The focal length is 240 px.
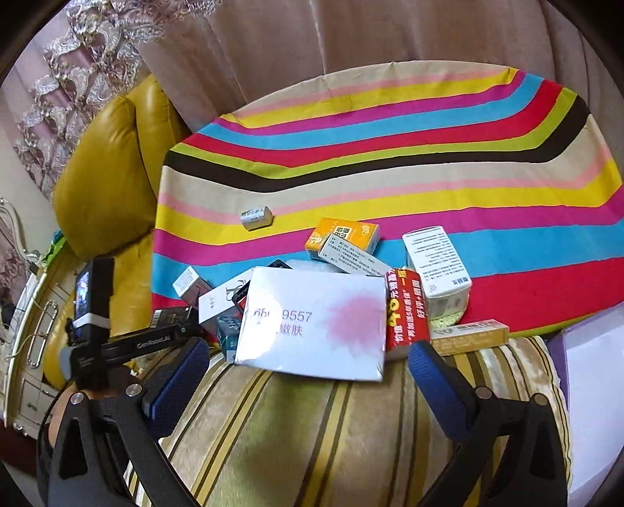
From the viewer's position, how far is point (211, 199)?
41.6 cm

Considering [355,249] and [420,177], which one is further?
[420,177]

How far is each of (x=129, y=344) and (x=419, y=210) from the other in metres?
0.354

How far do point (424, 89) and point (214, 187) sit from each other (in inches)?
21.09

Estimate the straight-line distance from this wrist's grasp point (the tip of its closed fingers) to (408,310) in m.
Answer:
0.067

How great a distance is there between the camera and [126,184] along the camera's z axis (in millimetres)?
423

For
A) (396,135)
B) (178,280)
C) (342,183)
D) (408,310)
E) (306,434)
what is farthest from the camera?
(396,135)

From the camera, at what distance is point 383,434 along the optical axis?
0.109m

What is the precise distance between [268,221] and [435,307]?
28.0 centimetres

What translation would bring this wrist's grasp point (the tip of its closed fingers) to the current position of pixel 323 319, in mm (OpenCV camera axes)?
(8, -7, 12)

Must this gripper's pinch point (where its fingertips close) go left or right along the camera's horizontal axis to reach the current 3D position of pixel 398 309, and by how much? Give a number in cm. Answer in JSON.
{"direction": "right", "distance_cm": 5.8}

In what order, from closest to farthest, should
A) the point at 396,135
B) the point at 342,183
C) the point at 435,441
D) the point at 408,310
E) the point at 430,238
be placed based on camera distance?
the point at 435,441, the point at 408,310, the point at 430,238, the point at 342,183, the point at 396,135

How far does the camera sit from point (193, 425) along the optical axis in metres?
0.136

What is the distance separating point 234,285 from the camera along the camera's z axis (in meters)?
0.267

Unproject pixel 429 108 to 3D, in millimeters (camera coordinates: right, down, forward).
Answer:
(283, -374, 413)

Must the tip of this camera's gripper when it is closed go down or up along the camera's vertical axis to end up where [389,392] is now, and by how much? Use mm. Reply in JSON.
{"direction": "down", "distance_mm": 42}

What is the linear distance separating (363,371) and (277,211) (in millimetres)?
319

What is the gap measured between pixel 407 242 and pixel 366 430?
14.8 centimetres

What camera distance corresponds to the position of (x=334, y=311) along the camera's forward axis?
14.3 centimetres

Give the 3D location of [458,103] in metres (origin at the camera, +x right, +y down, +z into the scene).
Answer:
(0.354, -0.390, 0.380)

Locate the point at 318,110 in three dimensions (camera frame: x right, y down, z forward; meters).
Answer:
(0.026, -0.397, 0.508)

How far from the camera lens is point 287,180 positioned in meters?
0.455

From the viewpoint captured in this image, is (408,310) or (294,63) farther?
(294,63)

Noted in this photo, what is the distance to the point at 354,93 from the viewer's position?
463 mm

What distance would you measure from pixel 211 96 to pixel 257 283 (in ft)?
2.085

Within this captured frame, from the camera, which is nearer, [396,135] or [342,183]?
[342,183]

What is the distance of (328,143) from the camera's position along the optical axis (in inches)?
19.44
